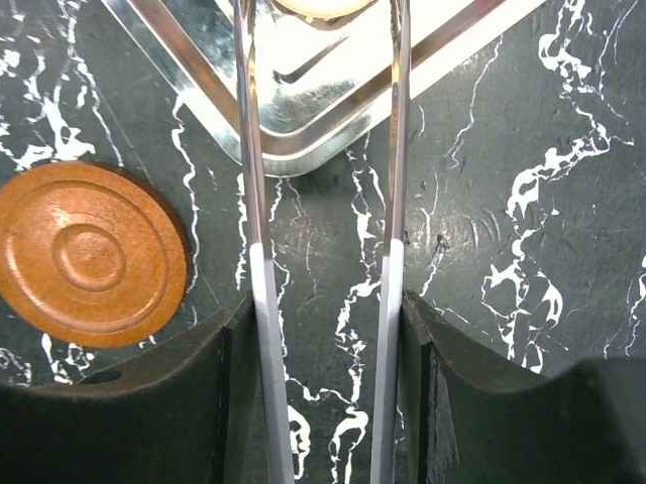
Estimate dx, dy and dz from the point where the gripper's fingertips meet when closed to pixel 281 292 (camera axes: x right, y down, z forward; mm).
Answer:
(-27, 11, 115)

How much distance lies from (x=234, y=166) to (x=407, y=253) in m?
0.108

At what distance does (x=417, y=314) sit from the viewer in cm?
11.2

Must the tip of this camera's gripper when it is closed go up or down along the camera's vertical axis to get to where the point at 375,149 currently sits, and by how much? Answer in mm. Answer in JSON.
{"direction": "up", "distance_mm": 68}

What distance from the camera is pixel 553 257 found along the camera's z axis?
249mm

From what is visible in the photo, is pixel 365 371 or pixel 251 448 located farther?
pixel 365 371

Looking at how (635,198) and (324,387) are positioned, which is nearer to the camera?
(635,198)

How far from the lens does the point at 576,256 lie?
248 mm

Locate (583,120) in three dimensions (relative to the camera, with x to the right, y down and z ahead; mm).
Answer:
(139, -65, 223)

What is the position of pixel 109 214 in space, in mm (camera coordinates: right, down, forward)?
(-114, -15, 242)

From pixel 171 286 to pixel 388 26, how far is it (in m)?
0.181

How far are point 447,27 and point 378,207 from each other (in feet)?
0.316

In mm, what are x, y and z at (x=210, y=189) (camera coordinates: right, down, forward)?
(-61, -29, 245)

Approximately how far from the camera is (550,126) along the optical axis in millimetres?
224

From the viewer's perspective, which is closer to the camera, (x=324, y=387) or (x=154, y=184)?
(x=154, y=184)

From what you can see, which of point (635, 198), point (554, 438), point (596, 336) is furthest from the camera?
point (596, 336)

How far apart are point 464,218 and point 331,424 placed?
0.164 metres

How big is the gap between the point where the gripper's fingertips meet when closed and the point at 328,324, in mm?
124

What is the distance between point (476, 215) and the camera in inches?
9.54

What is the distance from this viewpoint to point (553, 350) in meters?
0.269

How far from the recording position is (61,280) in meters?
0.258

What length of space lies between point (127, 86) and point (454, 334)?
0.686ft

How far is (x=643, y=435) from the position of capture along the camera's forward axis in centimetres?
2.9

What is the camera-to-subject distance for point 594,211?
0.238 metres

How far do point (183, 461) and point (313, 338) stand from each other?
0.704 ft

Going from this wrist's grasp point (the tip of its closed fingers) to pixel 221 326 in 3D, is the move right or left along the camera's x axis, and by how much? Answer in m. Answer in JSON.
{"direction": "left", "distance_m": 0.026}

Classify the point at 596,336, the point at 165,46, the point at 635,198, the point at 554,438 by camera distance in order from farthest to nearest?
the point at 596,336 > the point at 635,198 > the point at 165,46 > the point at 554,438
